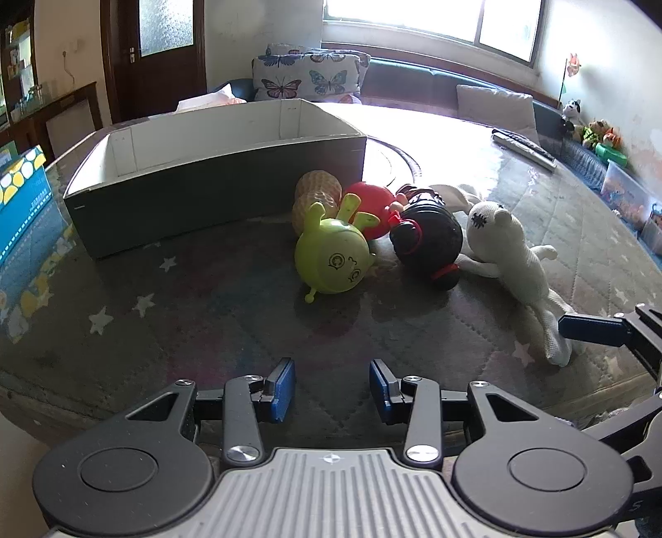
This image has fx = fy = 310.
The black-haired doll seen at (430, 236) sits 20.4 cm from the camera.
The vector from the black-haired doll seen at (430, 236) to the open grey box seen at (215, 195) has a length of 17.1 cm.
The z-distance from the camera to the remote control seen at (526, 149) is 50.1 cm.
The scene depth at the white knitted rabbit seen at (513, 257) is 21.9 cm.
In the real scene, the red ball-shaped toy seen at (372, 205) and the green alien toy seen at (331, 259) are separated by 6.9 cm, point to point.
The photo places the open grey box seen at (215, 195) at a depth of 22.9 cm.
As the crow flies, the quilted cover seen at (207, 331) to the white knitted rabbit seen at (513, 257) is 23.7 cm.
Straight-line distance, the remote control seen at (526, 149) to pixel (437, 273): 51.5 cm.
